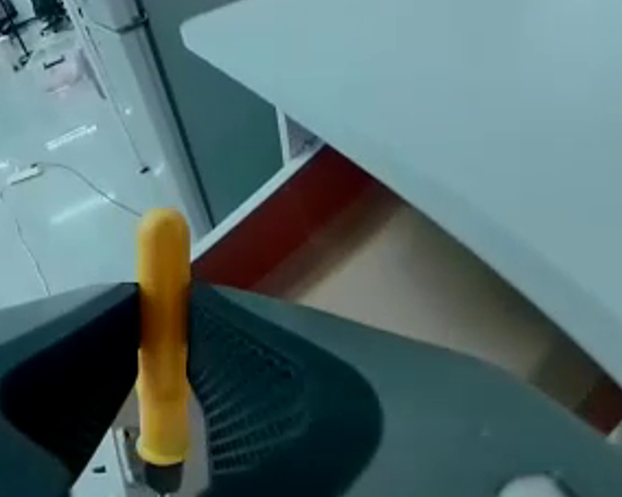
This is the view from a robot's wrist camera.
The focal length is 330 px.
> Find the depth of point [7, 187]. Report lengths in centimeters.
111.6 centimeters
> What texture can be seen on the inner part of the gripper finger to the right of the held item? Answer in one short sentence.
It has a pattern of ridges or ribs.
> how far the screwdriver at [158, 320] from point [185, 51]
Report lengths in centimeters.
54.6 centimeters
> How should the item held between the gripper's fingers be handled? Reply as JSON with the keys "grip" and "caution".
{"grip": "Hold it firmly by the yellow handle", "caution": "Keep it steady and avoid knocking it against the white surface nearby"}
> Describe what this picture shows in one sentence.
A dark gripper holds a yellow-handled tool beside an open drawer under a white tabletop, with a shiny pale floor and some cables in the background.
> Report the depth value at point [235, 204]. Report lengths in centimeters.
83.3 centimeters
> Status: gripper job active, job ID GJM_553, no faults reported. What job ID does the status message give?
GJM_553
